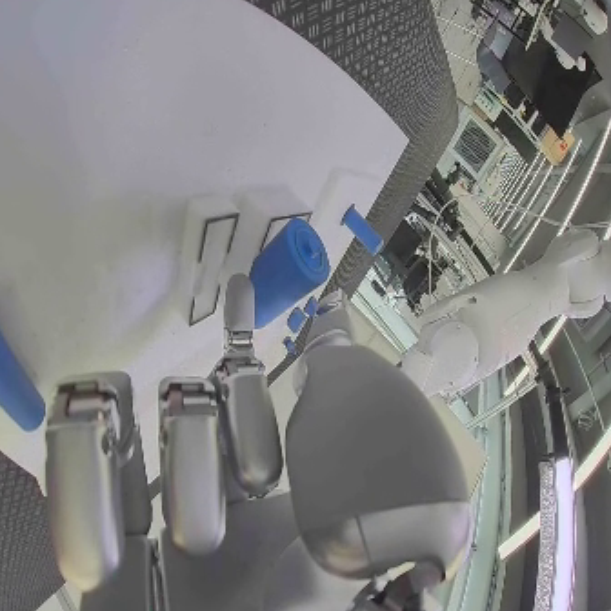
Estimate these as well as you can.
Which is closer to where the photo was taken from, pixel (506,302) or pixel (99,322)?
pixel (99,322)
Let me know how far beyond pixel (239,191) pixel (482,295) sits along the viewing direction.
around 19.6 centimeters
How far from the camera would you say pixel (471,566) is?
around 130.3 centimeters
Estimate, in the real 3D scene, the distance from pixel (471,566) to pixel (342,231).
around 246.5 centimeters
what is distance of pixel (215,204) to the camera
around 10.3 centimeters
